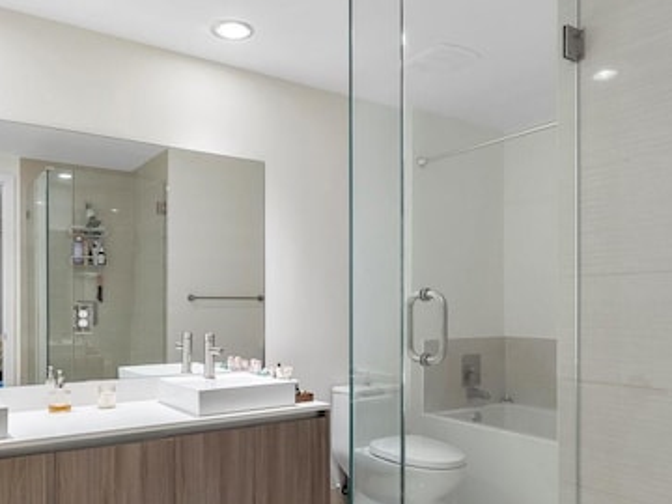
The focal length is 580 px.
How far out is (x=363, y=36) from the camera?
5.05 feet

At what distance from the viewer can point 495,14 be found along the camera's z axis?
1.69 m

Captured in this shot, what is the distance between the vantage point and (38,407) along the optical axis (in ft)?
7.91

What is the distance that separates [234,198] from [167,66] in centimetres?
73

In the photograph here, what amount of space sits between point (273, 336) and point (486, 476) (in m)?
1.80

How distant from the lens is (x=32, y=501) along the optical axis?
1876 mm

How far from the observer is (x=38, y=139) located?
8.29ft

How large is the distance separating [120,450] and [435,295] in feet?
4.49

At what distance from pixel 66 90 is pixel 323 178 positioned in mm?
1508

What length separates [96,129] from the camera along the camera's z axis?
269 centimetres

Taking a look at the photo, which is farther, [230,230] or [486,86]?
[230,230]

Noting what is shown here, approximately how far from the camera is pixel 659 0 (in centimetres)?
169

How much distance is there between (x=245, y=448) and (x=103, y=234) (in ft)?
3.96

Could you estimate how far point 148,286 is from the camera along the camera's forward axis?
280 centimetres

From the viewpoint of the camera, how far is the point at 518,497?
1.64m

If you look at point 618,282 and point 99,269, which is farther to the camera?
point 99,269

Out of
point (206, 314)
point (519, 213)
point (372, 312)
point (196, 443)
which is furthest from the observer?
point (206, 314)

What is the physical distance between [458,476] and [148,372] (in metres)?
1.71

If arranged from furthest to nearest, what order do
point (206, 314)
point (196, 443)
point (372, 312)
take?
point (206, 314) → point (196, 443) → point (372, 312)

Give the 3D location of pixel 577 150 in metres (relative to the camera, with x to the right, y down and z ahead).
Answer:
(0.71, -0.29, 1.83)

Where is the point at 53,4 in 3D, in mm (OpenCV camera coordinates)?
(-1192, -1029, 2465)

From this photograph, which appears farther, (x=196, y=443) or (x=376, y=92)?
(x=196, y=443)

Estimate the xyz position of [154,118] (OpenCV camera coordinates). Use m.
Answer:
(-0.90, -0.65, 2.87)
